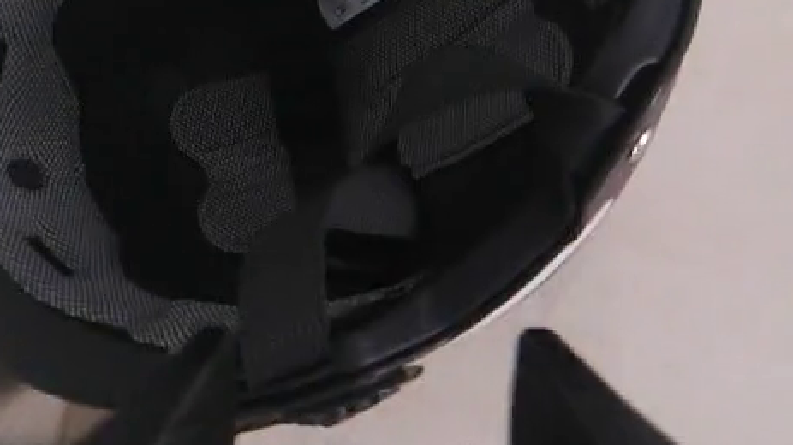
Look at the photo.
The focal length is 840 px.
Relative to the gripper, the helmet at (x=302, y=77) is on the left.
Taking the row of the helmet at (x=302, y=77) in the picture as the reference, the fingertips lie below it.
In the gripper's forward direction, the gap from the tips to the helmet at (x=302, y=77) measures 238 millimeters.
